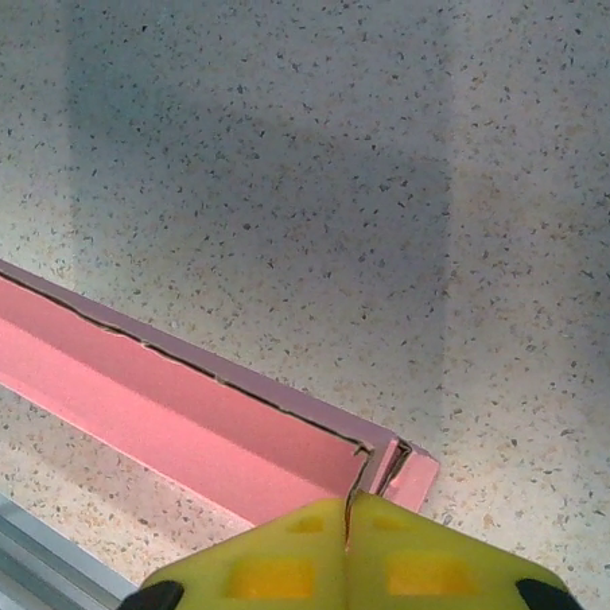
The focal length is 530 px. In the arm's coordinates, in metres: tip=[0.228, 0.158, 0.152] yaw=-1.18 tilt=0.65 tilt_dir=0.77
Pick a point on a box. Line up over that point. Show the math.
Box: pixel (147, 392)
Spot straight below the gripper: (435, 452)
Error right in the image ≈ -0.044 m
Error up in the image ≈ 0.024 m
Image right, in the arm's axes = (cos(yaw), sin(yaw)) = (cos(-1.18), sin(-1.18)) = (0.381, -0.925)
Image up, in the arm's axes = (-sin(yaw), cos(yaw)) = (0.925, 0.381)
Move = error right × image right + error up × image up = -0.044 × (0.381, -0.925) + 0.024 × (0.925, 0.381) = (0.005, 0.050) m
New position = tip + move = (0.228, 0.158) + (0.005, 0.050) = (0.233, 0.208) m
Length of the move = √(0.005² + 0.050²) = 0.050 m
Lined up to begin with (within 0.02 m)? 0.050 ≥ 0.02, so no
